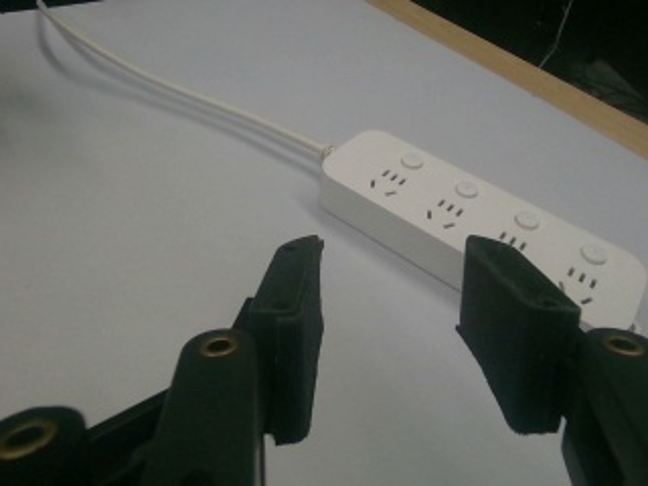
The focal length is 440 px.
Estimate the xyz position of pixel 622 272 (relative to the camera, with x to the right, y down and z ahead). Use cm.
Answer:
(16.7, 1.6, 23.7)

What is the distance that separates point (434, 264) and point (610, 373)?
19.8cm

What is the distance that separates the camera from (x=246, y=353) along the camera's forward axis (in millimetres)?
68

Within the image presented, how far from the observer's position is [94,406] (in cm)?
20.9

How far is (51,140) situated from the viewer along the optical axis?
0.34 metres

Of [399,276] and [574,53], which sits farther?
[574,53]

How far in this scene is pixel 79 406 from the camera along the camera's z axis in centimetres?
20.9

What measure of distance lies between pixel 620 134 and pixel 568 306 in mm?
436

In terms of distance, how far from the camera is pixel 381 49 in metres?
0.46

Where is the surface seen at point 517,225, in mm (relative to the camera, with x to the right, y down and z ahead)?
(115, -10, 256)

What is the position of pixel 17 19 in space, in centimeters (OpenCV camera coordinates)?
(-31.0, -22.7, 45.6)

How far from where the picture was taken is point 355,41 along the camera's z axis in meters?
0.47

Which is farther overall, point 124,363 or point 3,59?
point 3,59

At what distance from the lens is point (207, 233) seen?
28.3 cm

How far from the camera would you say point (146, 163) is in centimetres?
32.4

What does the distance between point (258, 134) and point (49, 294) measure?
0.608 feet

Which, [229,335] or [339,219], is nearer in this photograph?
[229,335]

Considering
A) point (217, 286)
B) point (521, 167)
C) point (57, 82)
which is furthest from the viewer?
point (57, 82)

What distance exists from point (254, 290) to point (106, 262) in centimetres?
9.0

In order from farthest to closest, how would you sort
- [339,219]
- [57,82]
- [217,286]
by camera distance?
[57,82] > [339,219] > [217,286]

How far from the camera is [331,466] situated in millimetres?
195

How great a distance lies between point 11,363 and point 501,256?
0.780ft

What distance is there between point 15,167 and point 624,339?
0.37 metres
